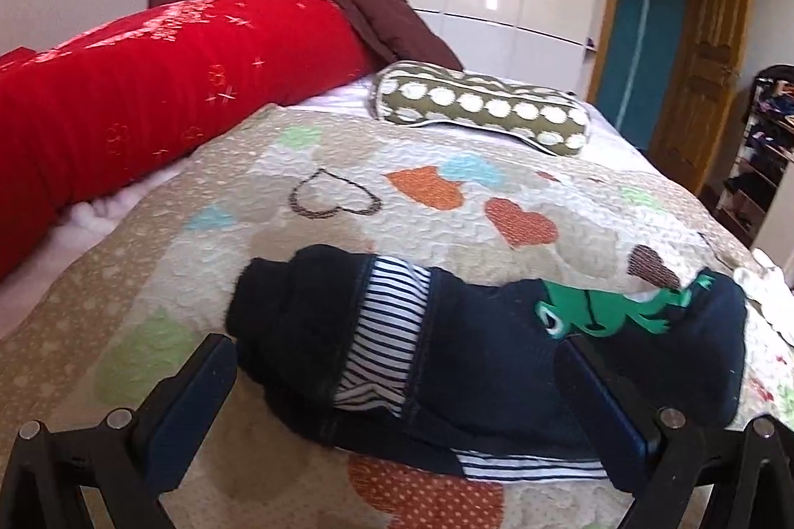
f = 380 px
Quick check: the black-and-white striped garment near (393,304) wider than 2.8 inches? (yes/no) No.
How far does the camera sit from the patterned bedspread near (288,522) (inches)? 5.3
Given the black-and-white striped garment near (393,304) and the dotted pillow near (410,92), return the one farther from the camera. dotted pillow
